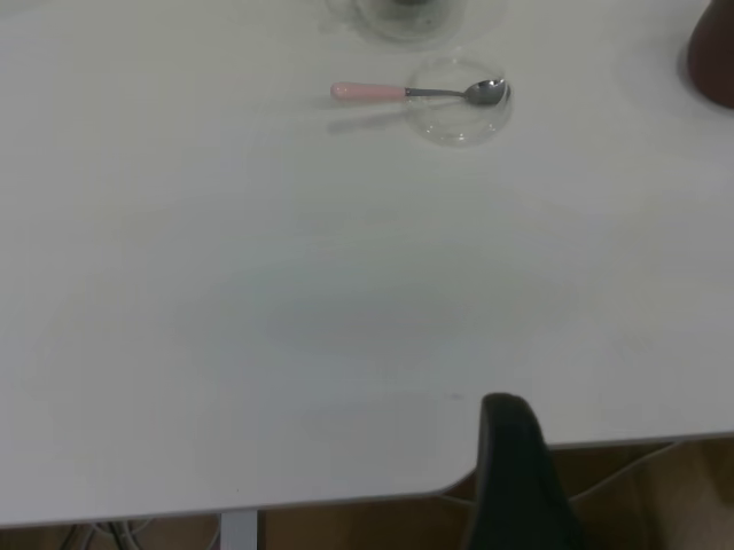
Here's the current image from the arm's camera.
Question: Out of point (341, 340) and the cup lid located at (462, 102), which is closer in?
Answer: point (341, 340)

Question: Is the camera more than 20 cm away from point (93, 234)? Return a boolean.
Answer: true

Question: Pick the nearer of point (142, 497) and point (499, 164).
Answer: point (142, 497)

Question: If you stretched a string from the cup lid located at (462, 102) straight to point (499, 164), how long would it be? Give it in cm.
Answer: 6.4

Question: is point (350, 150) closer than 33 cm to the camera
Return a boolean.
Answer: false

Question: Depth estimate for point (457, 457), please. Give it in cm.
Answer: 45.4

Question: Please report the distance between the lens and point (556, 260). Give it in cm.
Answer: 51.1

